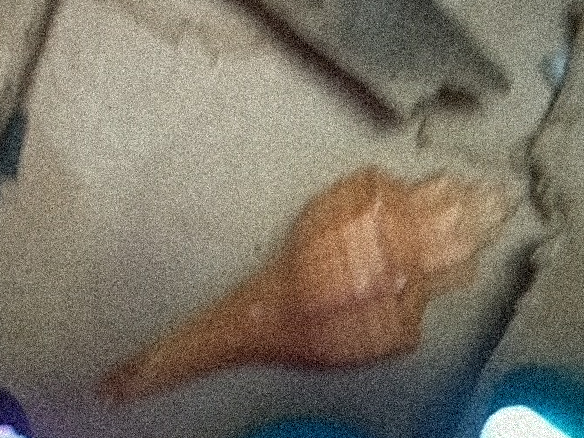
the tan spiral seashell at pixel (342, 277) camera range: 4 in.
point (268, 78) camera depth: 4 in.
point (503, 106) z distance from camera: 5 in.
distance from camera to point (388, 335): 4 in.
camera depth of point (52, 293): 4 in.
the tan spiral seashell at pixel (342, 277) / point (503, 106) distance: 2 in.
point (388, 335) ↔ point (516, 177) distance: 2 in.
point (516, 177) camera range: 5 in.
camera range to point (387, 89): 4 in.
